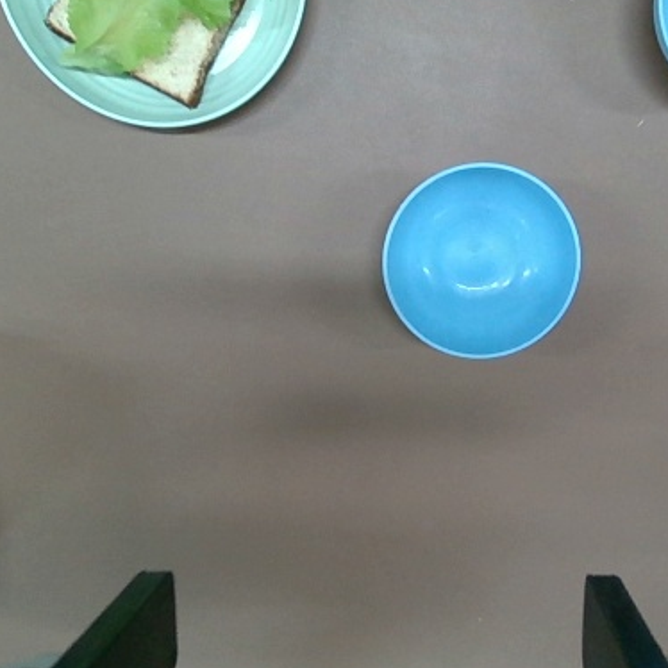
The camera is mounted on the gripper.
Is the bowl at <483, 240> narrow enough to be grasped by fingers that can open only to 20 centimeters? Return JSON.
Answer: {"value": true}
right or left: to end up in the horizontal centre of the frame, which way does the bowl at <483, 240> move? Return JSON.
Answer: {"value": "left"}
